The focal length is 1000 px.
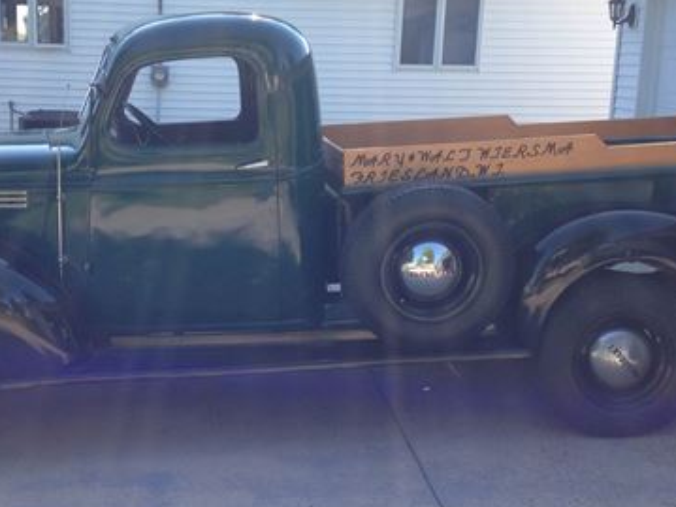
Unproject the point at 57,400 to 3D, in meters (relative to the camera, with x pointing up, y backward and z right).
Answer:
(-0.79, -5.29, -1.51)

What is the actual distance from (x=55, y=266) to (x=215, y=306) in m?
0.78

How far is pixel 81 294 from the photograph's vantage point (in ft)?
15.5

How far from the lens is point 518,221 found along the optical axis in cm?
488

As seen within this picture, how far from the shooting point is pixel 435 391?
555 cm

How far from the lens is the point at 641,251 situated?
471cm

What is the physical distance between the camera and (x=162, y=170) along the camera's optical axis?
15.3 feet

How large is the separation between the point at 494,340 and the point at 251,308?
1.18 metres

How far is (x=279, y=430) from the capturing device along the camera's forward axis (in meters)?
4.95

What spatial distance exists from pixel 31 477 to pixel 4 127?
31.8 feet

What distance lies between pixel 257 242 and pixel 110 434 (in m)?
1.20

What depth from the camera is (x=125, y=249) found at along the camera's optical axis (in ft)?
15.4

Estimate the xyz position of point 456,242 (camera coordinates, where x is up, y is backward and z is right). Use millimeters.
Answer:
(51, -4592, 540)

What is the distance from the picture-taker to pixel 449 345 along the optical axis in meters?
4.68

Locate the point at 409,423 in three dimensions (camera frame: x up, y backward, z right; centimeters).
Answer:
(-86, -508, 36)

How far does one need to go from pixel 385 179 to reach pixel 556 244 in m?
0.85

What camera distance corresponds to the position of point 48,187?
4.63 metres

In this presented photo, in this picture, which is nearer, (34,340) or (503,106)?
(34,340)

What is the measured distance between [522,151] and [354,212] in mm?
846

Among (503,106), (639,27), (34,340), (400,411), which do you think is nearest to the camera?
(34,340)

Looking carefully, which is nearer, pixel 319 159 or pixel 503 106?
pixel 319 159

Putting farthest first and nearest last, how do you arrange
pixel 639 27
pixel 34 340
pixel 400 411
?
pixel 639 27 > pixel 400 411 > pixel 34 340
